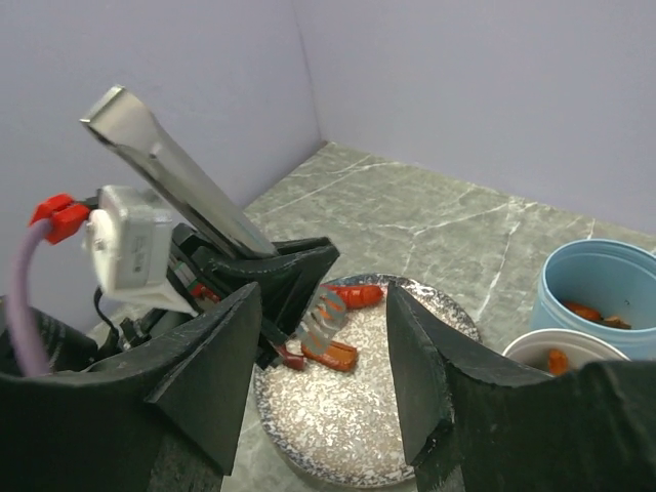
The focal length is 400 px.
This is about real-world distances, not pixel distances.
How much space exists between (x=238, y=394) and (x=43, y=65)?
0.57m

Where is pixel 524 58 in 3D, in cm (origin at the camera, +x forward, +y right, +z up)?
(53.9, 25.5, 25.0)

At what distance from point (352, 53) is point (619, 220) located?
514 millimetres

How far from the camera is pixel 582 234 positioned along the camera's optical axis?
1.913 ft

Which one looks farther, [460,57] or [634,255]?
[460,57]

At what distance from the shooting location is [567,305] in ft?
1.40

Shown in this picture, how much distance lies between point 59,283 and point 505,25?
28.78 inches

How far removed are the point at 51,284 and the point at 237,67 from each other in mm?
457

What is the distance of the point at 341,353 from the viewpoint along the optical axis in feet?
1.61

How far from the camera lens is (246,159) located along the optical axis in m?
0.78

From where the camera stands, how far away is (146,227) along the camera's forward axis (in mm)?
188

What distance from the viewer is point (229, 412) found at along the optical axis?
10.6 centimetres

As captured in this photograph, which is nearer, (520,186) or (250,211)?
(520,186)

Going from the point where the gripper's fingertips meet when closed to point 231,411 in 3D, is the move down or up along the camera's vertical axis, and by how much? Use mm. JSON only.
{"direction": "down", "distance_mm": 27}

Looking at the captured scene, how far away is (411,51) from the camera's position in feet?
2.11

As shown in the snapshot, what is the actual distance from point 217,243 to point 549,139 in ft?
1.73

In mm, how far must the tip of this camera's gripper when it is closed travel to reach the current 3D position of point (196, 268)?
114

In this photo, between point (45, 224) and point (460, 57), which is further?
point (460, 57)

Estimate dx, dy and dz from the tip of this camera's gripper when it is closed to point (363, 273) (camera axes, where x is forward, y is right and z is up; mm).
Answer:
(456, 47, -26)

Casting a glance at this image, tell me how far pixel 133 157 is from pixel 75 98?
0.45 meters

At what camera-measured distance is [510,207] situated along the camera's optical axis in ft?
2.13

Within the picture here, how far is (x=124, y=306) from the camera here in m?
0.65

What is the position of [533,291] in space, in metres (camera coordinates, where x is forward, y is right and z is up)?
(0.530, 0.262, -0.063)

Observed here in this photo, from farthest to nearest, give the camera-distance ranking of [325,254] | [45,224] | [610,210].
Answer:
[610,210] > [325,254] > [45,224]

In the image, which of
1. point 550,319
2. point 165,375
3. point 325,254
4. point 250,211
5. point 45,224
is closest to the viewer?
point 165,375

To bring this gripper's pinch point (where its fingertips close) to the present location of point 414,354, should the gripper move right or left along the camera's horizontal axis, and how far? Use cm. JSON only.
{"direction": "right", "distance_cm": 2.3}

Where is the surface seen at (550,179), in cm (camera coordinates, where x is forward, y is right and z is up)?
(61.7, 33.2, 9.8)
